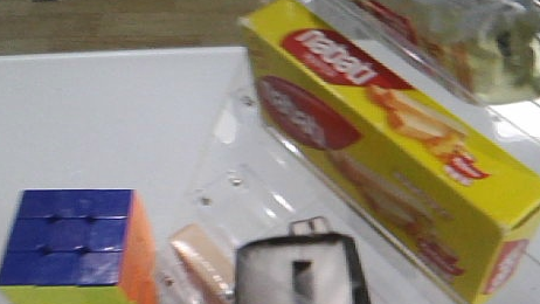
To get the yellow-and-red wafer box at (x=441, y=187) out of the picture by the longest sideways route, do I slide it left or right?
left

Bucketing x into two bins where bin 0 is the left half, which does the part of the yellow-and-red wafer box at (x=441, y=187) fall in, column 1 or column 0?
column 1

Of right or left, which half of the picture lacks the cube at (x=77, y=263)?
right

